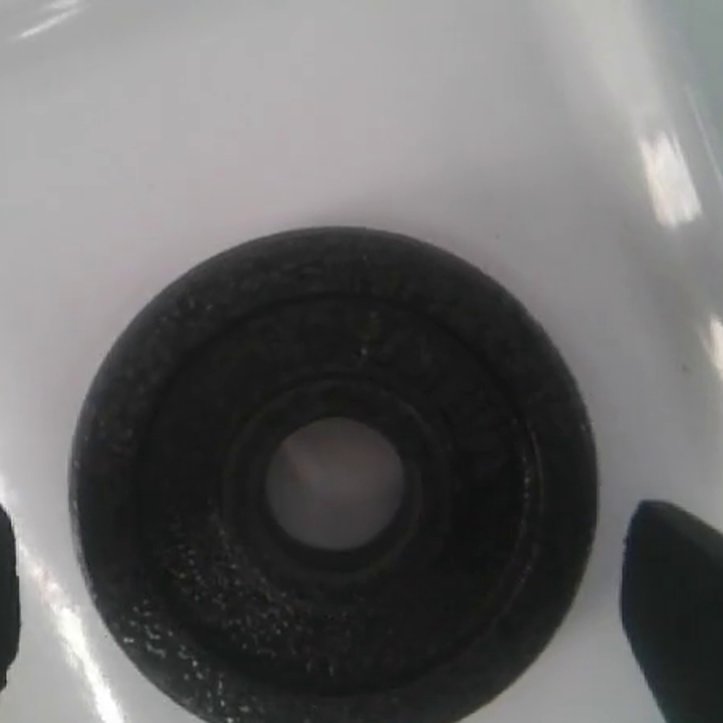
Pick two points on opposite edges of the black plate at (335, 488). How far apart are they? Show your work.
Physical size ~ 9.5 cm
Edge pixels: (72, 490), (595, 490)
Apparent size = 595 - 72 = 523 px
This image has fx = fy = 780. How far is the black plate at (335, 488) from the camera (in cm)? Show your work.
Distance = focal length * physical size / apparent size = 780 * 9.5 / 523 = 14.2 cm
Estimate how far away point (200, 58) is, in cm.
16.1
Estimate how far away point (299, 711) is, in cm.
14.1
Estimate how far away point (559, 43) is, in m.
0.16
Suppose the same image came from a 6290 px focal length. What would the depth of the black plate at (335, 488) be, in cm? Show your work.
Distance = focal length * physical size / apparent size = 6290 * 9.5 / 523 = 114.3 cm
